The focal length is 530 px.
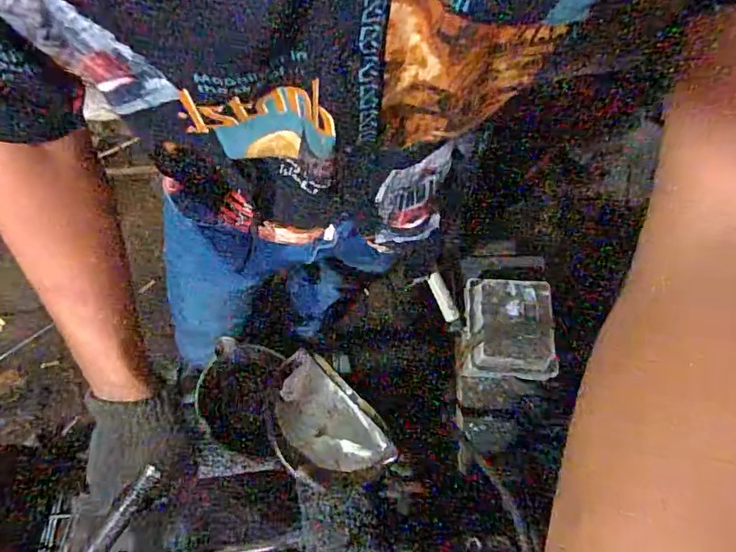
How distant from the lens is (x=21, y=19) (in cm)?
25.8

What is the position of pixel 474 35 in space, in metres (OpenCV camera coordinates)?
(0.051, -0.114, 0.255)

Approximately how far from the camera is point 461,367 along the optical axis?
682 millimetres

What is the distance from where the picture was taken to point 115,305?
0.40 meters

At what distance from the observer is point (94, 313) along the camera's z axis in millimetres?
387

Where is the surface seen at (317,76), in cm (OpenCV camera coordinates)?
(-2.8, -11.0, 29.1)

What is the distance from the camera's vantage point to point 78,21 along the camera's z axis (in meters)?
0.25

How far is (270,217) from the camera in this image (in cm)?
51.8

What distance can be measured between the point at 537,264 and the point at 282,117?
38.6 cm

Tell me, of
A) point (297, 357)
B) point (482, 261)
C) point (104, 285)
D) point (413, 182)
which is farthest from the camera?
point (482, 261)

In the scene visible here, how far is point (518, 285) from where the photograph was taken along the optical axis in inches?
26.74

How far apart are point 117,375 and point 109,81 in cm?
22.0

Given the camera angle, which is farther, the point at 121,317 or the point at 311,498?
the point at 311,498

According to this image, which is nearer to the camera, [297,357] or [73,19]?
[73,19]

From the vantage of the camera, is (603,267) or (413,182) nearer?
(413,182)

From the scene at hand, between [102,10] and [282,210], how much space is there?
0.27 m

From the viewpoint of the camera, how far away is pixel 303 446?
0.56m

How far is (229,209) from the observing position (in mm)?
529

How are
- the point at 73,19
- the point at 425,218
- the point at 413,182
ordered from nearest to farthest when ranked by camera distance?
the point at 73,19, the point at 413,182, the point at 425,218

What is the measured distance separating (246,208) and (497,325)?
341mm

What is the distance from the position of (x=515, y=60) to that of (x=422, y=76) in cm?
5.1

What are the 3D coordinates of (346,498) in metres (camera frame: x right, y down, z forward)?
(-0.023, 0.233, 0.555)

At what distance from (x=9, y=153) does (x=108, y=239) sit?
0.09m
